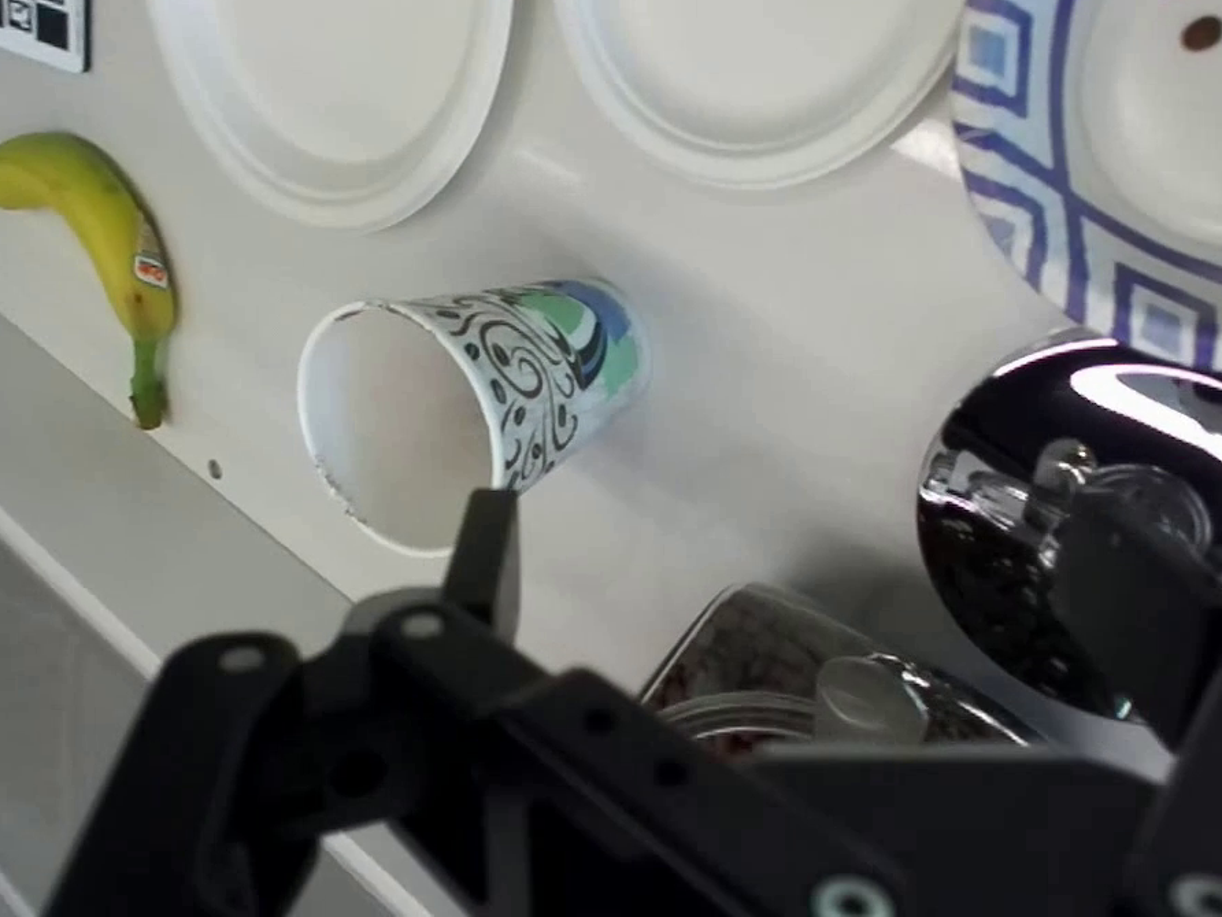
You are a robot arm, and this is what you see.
<question>If I flick the banana at pixel (48, 167) sideways toward whichever left-or-right border of the image is farthest, does it go right or left?
A. left
B. right</question>
<answer>B</answer>
<question>If you rotated the image a full 360 degrees, which side of the banana at pixel (48, 167) would the paper cup at pixel (529, 377) be on, left or right?
A. left
B. right</question>
<answer>B</answer>
